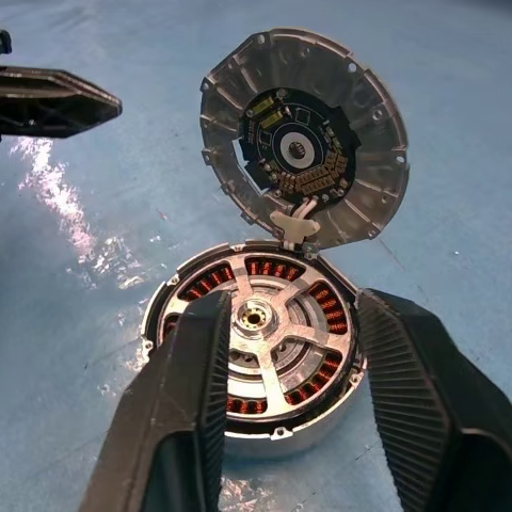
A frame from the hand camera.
In this picture, how far from the camera is the lid at 313,122 (centimeters)? Tell me briefly.
Answer:
Roughly 16.3 cm.
Would you mind estimating how wide the lid at 313,122 is (centimeters)? Tell me briefly.
Answer:
9.0 cm wide.
